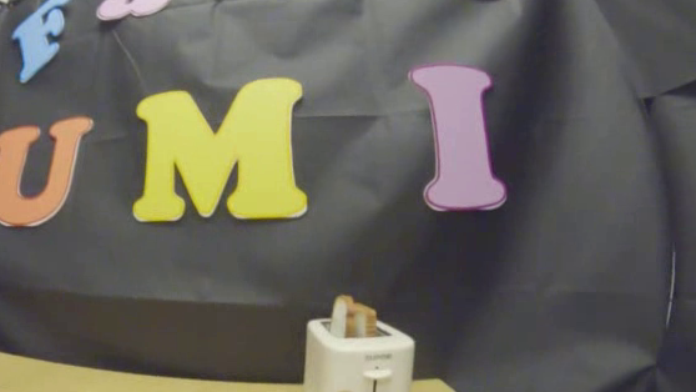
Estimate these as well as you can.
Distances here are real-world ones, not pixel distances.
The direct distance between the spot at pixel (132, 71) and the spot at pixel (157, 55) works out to 8 centimeters.
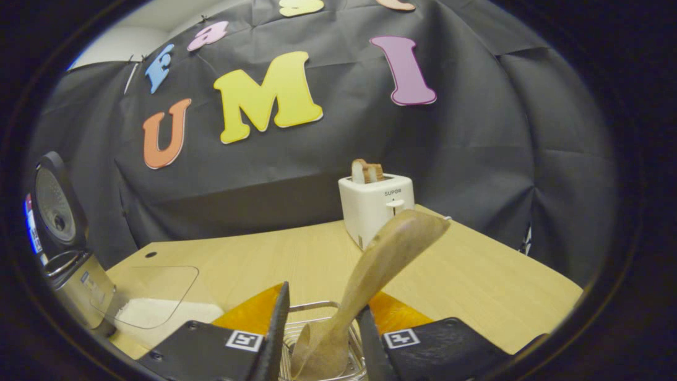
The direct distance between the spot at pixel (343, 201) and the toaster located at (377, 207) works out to 15 centimeters.
